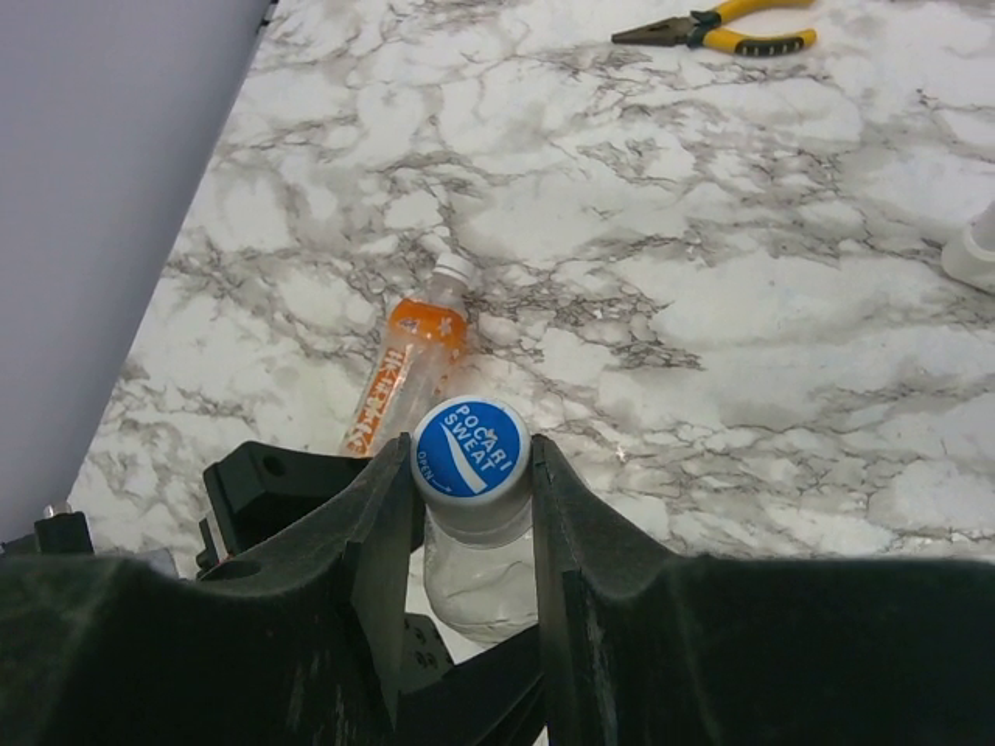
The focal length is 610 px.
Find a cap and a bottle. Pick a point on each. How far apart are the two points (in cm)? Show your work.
Cap: at (471, 442), depth: about 13.7 cm
Bottle: at (423, 345), depth: about 46.0 cm
Gap across the image: about 6.5 cm
Depth gap = 46.0 - 13.7 = 32.3 cm
Straight-line distance = sqrt(gap across the image^2 + depth gap^2) = sqrt(6.5^2 + 32.3^2) = 32.9 cm
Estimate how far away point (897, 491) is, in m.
0.399
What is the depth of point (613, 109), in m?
0.526
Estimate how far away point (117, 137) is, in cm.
60.6
